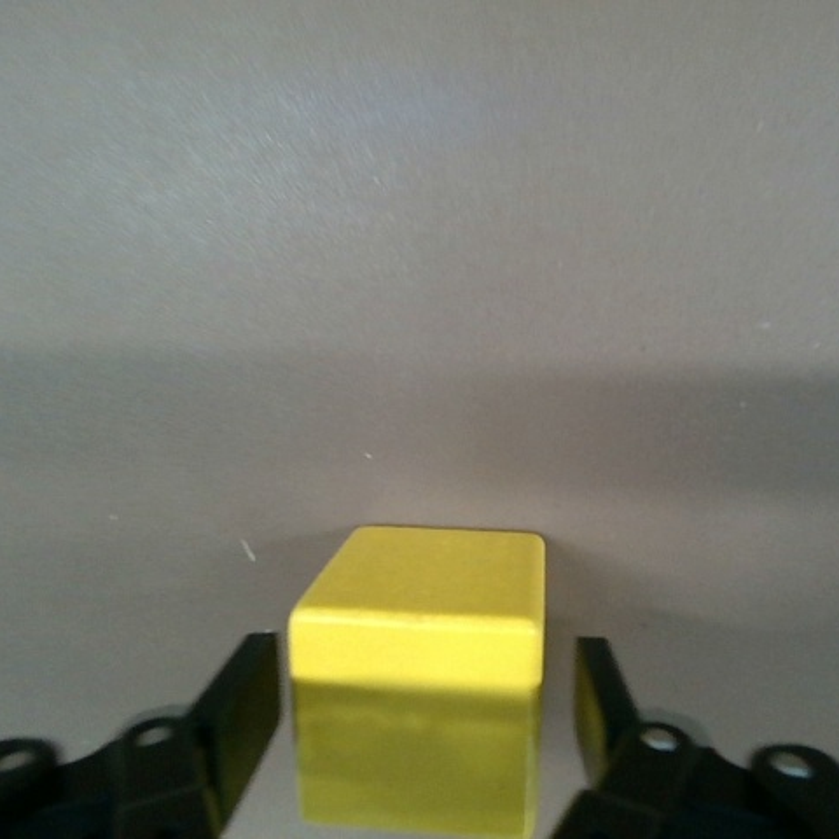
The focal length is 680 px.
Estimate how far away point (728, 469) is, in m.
0.165
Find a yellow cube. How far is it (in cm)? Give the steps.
Position in the image: (420, 700)
Edges: (289, 675), (540, 687)
Size in the image = sqrt((540 - 289)**2 + (687 - 675)**2) = 251 px
True size ~ 5.0 cm
Distance = focal length * true size / size in the image = 680 * 5.0 / 251 = 13.5 cm
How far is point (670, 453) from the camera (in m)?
0.166
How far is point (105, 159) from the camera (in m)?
0.165
